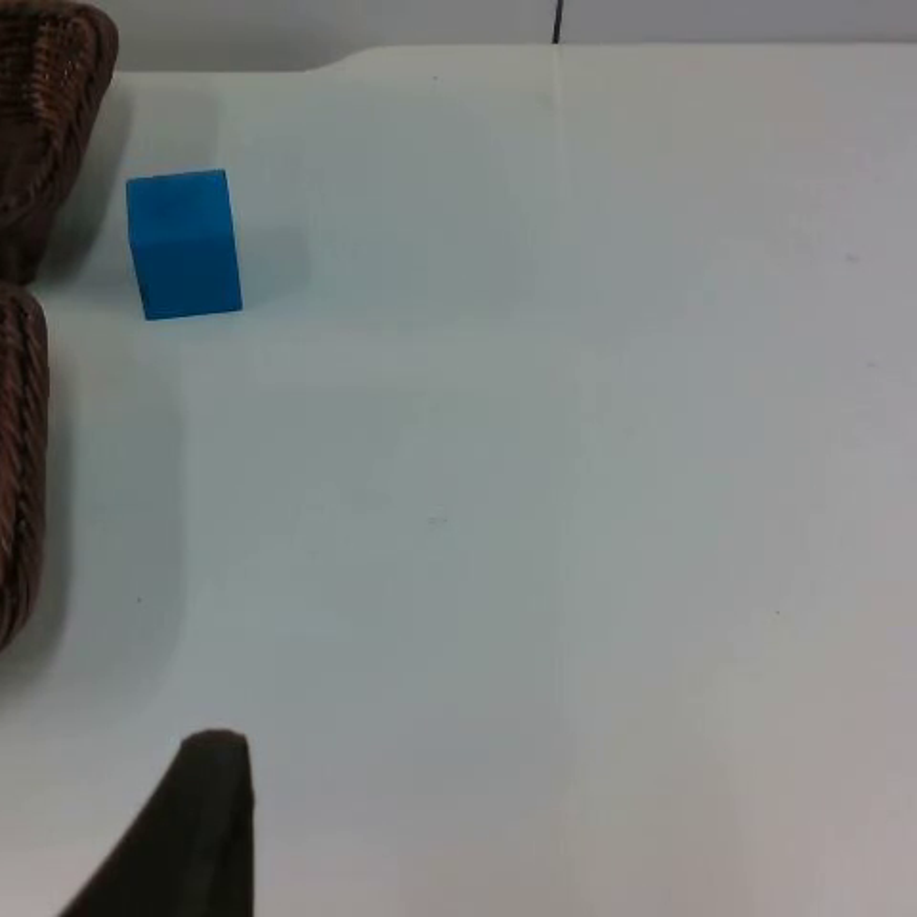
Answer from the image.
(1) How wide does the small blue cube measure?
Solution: 1.9 in
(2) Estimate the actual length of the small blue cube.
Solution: 2.6 in
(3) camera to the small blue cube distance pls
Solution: 21.5 in
